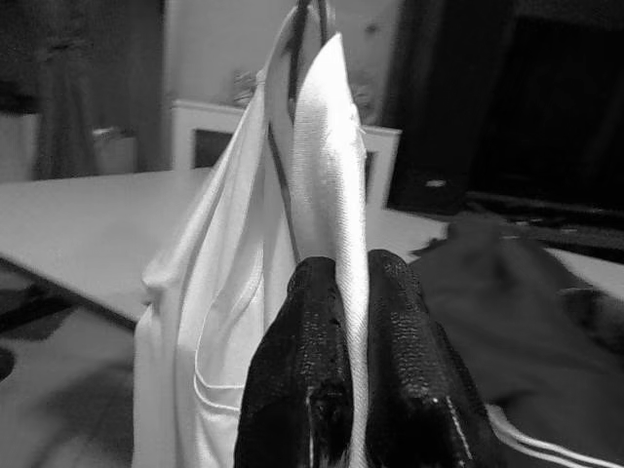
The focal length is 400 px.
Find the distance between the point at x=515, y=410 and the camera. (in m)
0.271 m.
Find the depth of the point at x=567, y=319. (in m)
0.424 m.
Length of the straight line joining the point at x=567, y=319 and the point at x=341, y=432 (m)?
0.460 m.
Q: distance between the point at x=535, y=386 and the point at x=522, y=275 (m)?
0.246 m.
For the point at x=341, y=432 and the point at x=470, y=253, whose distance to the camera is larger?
The point at x=470, y=253.
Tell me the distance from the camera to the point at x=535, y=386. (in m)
0.298 m.
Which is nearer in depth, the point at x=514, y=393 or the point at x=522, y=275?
The point at x=514, y=393.
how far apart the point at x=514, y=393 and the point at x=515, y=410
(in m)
0.019 m.
